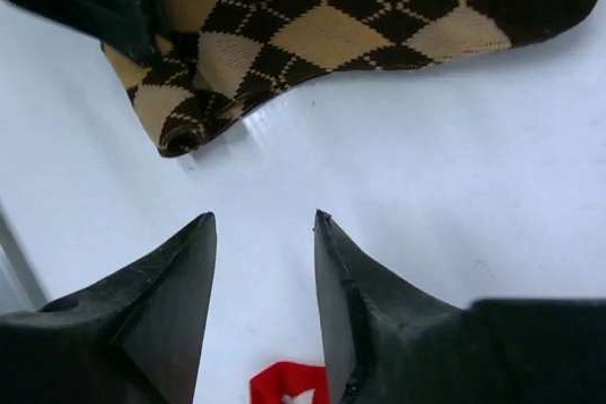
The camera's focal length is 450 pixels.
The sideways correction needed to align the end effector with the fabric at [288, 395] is 0.011 metres to the right.
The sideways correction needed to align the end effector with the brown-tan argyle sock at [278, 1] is 0.004 metres to the right.
